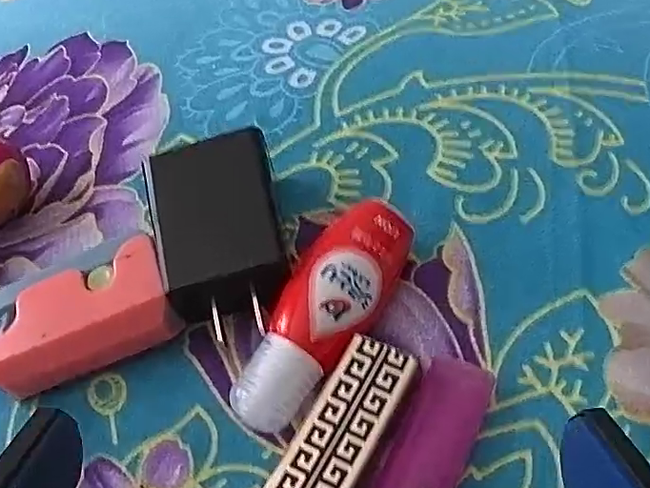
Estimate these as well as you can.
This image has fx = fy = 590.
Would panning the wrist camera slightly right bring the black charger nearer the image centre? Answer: No
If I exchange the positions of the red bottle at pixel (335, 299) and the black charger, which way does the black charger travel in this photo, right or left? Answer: Right
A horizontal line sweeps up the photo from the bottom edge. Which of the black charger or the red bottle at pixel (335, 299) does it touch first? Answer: The red bottle
